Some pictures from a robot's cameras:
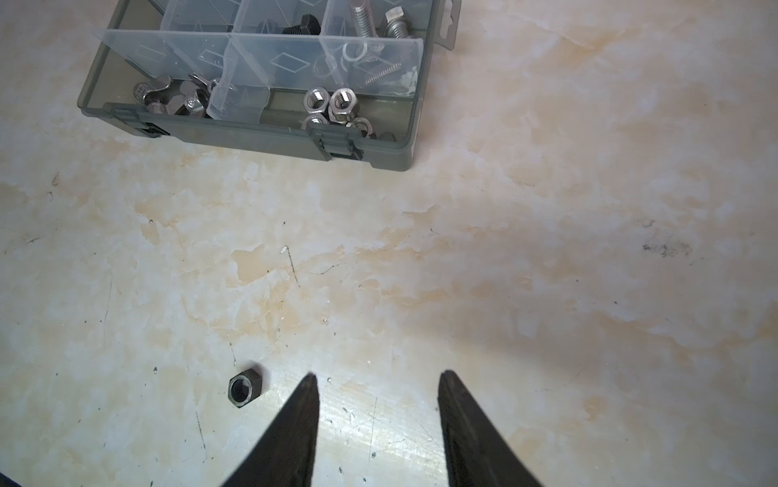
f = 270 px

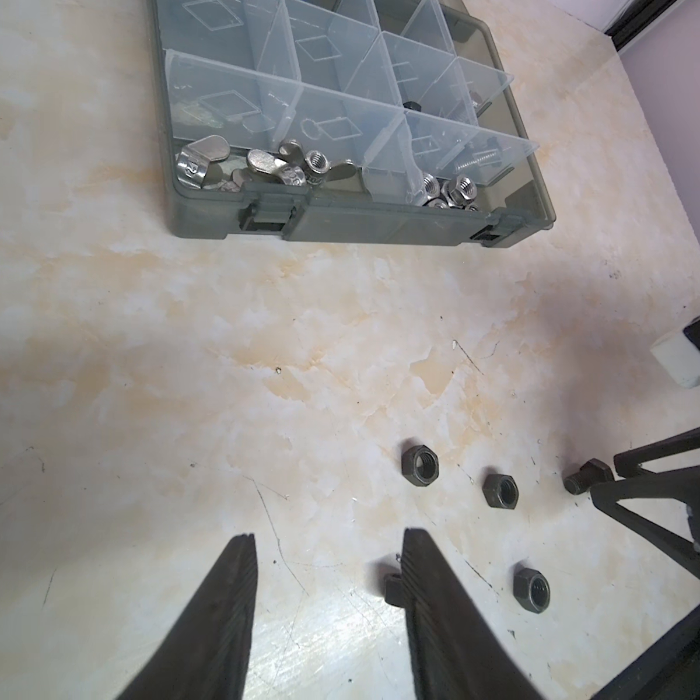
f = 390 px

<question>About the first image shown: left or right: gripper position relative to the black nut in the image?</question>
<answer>right</answer>
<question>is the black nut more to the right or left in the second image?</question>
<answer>right</answer>
